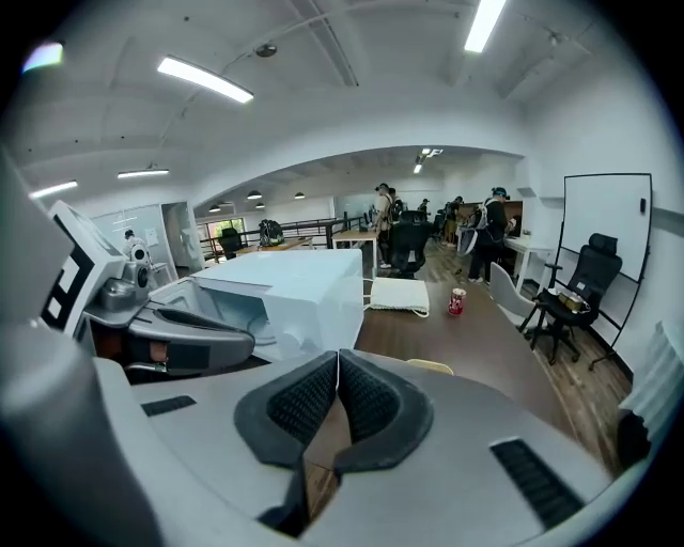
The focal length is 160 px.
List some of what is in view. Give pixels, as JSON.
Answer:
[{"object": "container", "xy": [430, 368]}]

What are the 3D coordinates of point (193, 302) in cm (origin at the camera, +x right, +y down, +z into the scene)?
(-42.0, 9.2, 36.2)

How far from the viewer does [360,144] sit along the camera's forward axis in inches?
81.80

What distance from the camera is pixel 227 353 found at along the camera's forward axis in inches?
4.12

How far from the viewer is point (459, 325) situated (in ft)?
1.462

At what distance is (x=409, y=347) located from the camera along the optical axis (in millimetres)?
401

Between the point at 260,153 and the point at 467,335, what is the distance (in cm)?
382.5

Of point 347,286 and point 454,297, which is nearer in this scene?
point 347,286

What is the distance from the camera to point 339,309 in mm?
285

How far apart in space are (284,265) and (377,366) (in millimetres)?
328

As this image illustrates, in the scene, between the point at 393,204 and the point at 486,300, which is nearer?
the point at 486,300

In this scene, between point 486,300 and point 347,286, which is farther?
point 486,300

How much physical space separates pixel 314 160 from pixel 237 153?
6.216 ft

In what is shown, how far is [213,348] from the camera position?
95mm

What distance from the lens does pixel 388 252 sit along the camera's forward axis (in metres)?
2.218

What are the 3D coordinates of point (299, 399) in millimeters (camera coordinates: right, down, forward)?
(-20, 62, 64)

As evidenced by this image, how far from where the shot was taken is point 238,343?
0.117 m

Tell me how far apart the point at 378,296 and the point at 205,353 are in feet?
2.028
